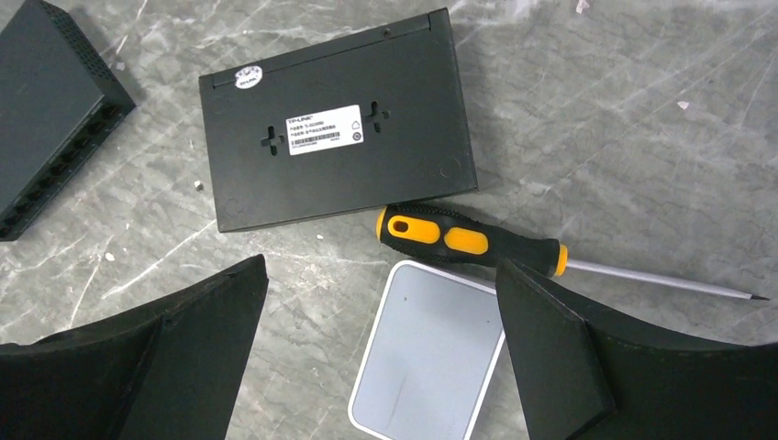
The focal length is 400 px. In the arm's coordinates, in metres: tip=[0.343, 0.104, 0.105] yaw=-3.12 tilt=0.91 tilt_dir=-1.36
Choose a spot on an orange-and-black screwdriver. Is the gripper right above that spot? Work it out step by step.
Orange-and-black screwdriver: pixel (468, 240)
Going straight down, the gripper lands at: (416, 254)
Offset right in the picture ~ 0.028 m
Offset up in the picture ~ 0.007 m
Picture right, in the arm's axes = (cos(yaw), sin(yaw)) = (cos(-3.12), sin(-3.12)) = (-1.000, -0.022)
Picture up, in the arm's axes = (-sin(yaw), cos(yaw)) = (0.022, -1.000)
Move = offset right * picture right + offset up * picture up = 0.028 * (-1.000, -0.022) + 0.007 * (0.022, -1.000) = (-0.028, -0.008) m
Goal = tip + move = (0.343, 0.104) + (-0.028, -0.008) = (0.315, 0.096) m
Length of the move = sqrt((-0.028)**2 + (-0.008)**2) = 0.029 m
Lined up (within 0.02 m)? 0.029 >= 0.02, so no
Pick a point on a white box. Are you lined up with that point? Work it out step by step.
White box: pixel (431, 352)
Going straight down, the gripper lands at: (416, 254)
Offset right in the picture ~ 0.008 m
Offset up in the picture ~ -0.054 m
Picture right, in the arm's axes = (cos(yaw), sin(yaw)) = (cos(-3.12), sin(-3.12)) = (-1.000, -0.022)
Picture up, in the arm's axes = (-sin(yaw), cos(yaw)) = (0.022, -1.000)
Move = offset right * picture right + offset up * picture up = 0.008 * (-1.000, -0.022) + (-0.054) * (0.022, -1.000) = (-0.009, 0.054) m
Goal = tip + move = (0.343, 0.104) + (-0.009, 0.054) = (0.334, 0.158) m
Length of the move = sqrt((-0.009)**2 + 0.054**2) = 0.055 m
Lined up (within 0.02 m)? 0.055 >= 0.02, so no
